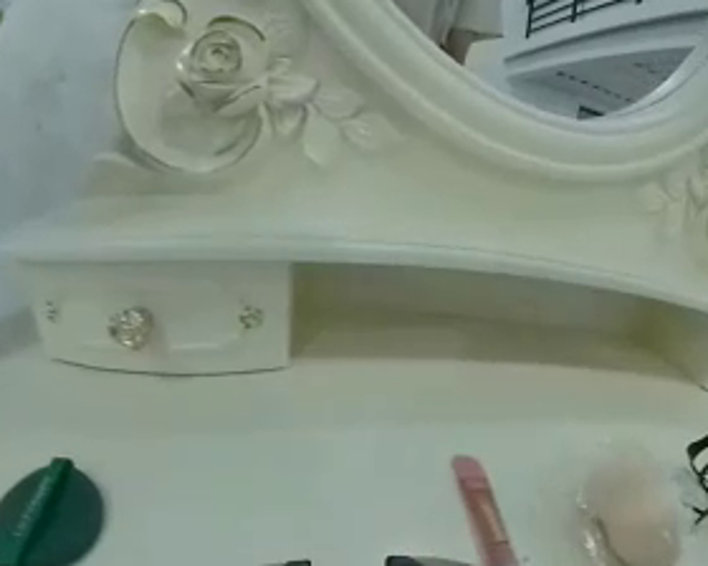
**Question:** The surface at (24, 539) nearer to the lens than the pale translucent round puff @ (633, 514)?
[A] Yes
[B] No
**Answer:** A

**Question:** The surface at (683, 261) nearer to the lens than the surface at (398, 44)?
[A] No
[B] Yes
**Answer:** A

**Question:** The surface at (522, 200) nearer to the lens than the surface at (46, 286)?
[A] Yes
[B] No
**Answer:** B

**Question:** The surface at (668, 557) nearer to the lens than the surface at (223, 352)?
[A] No
[B] Yes
**Answer:** B

**Question:** Report the point-to-point distance between the surface at (522, 200) and the pale translucent round puff @ (633, 514).
[A] 26.1 cm
[B] 12.5 cm
**Answer:** A

